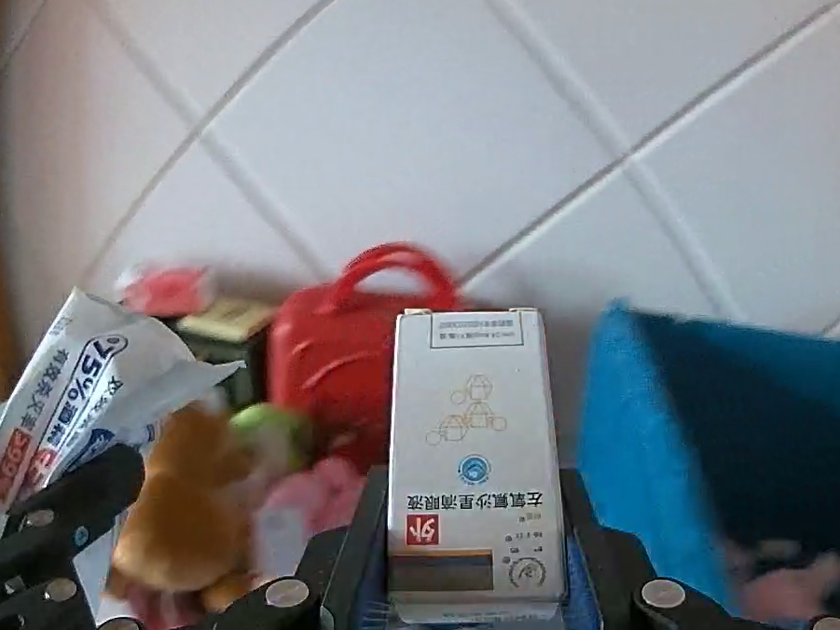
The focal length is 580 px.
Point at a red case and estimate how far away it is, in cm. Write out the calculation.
Position in the image: (328, 334)
Edge pixels: (314, 423), (400, 243)
Apparent size = √((400 − 314)² + (423 − 243)²) = 199 px
True size ≈ 24.1 cm
Distance from the camera = focal length × true size / apparent size = 580 × 24.1 / 199 = 70.2 cm
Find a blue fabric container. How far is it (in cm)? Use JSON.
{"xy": [753, 435], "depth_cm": 60.2}
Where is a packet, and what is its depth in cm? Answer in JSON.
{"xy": [105, 372], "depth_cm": 12.6}
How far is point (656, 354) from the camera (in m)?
0.587
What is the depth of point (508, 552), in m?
0.092
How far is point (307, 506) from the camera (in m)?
0.529
